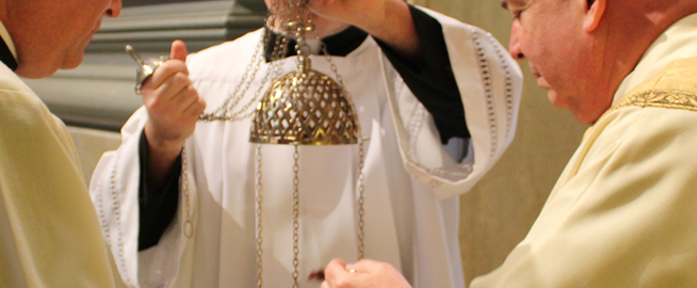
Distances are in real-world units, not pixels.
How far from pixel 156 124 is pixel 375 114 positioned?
0.54 meters

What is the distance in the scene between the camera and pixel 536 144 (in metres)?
3.27

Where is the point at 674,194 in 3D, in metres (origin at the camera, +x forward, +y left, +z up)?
(1.20, -0.42, -0.07)

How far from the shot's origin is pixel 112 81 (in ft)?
12.4

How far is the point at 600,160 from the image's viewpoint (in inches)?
50.3

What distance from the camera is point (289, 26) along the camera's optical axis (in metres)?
1.87

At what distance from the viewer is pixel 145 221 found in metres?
2.18

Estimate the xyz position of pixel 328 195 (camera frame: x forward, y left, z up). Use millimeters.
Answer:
(2230, 48, -125)

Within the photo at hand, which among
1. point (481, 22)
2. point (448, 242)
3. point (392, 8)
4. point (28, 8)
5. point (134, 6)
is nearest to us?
point (28, 8)

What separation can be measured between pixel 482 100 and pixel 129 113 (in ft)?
6.20

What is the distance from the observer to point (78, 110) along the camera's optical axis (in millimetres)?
3901

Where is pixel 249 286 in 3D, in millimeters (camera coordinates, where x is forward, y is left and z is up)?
(2274, 244, -351)

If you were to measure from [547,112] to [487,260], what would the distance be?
562 mm

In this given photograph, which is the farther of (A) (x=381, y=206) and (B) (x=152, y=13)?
(B) (x=152, y=13)

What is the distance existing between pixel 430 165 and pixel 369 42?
0.40 meters

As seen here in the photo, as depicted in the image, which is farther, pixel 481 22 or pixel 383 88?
pixel 481 22

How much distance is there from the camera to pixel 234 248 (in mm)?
2263

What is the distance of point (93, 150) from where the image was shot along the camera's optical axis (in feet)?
12.8

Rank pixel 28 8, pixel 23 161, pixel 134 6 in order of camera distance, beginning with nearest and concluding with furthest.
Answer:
pixel 23 161, pixel 28 8, pixel 134 6

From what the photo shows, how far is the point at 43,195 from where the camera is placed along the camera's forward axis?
3.40 ft

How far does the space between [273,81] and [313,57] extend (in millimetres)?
454

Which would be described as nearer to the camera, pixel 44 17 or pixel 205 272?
pixel 44 17

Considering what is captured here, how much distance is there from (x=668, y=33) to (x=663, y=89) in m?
0.15
